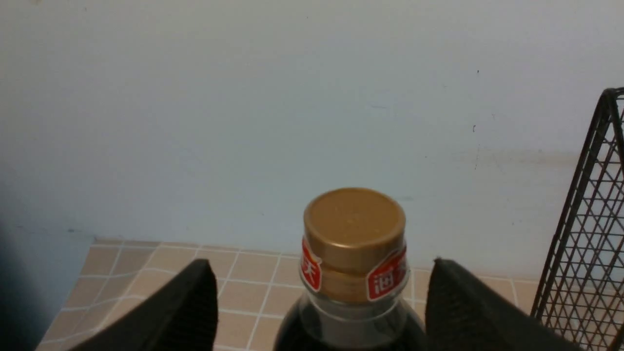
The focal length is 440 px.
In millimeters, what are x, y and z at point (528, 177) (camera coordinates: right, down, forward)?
(195, -3, 402)

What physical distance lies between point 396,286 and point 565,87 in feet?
0.987

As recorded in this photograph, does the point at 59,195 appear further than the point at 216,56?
Yes

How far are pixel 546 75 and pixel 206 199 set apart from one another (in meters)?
0.346

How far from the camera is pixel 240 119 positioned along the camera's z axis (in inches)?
16.51

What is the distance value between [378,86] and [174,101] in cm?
19.3

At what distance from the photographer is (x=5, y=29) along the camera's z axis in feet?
1.336

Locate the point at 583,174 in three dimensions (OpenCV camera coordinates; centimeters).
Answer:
(15.3, -0.4, 25.2)

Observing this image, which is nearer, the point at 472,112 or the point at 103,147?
the point at 472,112

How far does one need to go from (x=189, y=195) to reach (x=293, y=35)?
8.60 inches

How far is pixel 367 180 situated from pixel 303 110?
0.094 meters

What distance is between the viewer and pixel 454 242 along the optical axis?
18.00 inches

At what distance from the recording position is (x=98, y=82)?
42.1 cm

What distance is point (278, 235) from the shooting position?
0.495 metres

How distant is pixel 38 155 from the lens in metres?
0.486

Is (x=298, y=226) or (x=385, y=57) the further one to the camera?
(x=298, y=226)

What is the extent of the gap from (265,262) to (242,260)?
0.028 meters

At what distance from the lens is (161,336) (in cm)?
7.9

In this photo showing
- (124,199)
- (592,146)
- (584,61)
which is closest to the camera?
(592,146)

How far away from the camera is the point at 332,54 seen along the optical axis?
369 millimetres

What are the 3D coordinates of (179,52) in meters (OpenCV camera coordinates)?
(-0.119, -0.113, 0.391)

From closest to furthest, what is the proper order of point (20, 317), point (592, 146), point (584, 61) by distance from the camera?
point (592, 146)
point (584, 61)
point (20, 317)

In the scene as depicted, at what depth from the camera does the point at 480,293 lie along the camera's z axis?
0.095 metres
